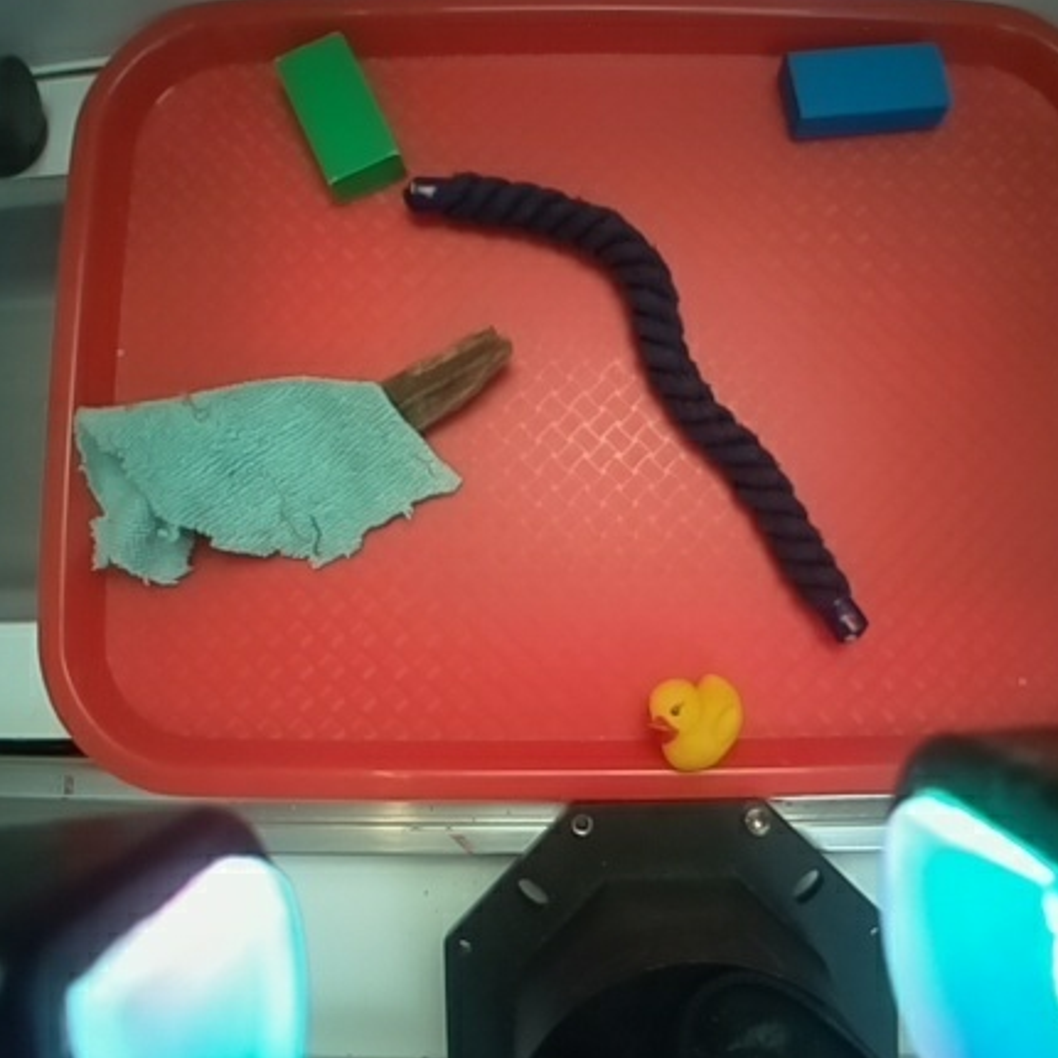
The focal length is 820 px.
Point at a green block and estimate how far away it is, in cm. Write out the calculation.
Location: (338, 114)
Edge pixels: (304, 134), (378, 100)
Size in pixels = √((378 - 304)² + (134 - 100)²) = 81 px
Real size ≈ 3.2 cm
Depth = focal length · real size / size in pixels = 820 · 3.2 / 81 = 32.4 cm
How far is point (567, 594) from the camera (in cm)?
30.3
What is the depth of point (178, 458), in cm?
29.1
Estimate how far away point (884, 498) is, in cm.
30.8
